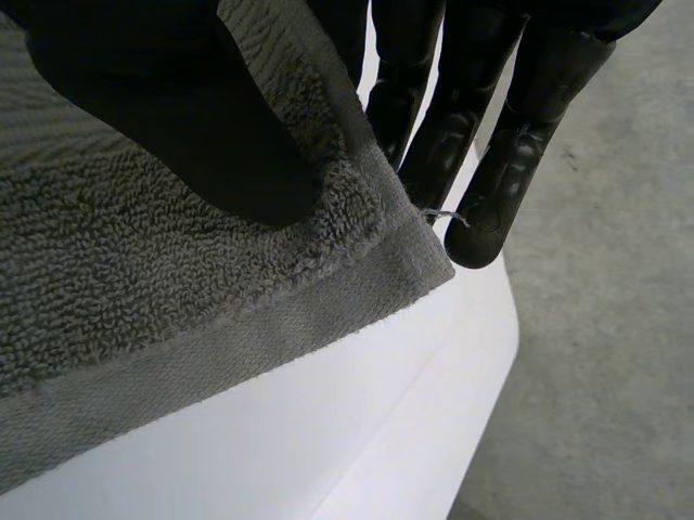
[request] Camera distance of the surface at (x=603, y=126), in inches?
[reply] Roughly 19.4 in from the viewpoint.
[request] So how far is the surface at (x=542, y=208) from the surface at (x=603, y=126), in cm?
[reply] It's about 11.8 cm.
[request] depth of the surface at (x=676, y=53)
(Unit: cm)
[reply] It's 43.7 cm away.
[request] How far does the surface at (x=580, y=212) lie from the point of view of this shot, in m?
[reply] 0.537 m from the camera.
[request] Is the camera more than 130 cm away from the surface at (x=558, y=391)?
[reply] no
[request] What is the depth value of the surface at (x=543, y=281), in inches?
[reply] Estimated at 23.2 in.
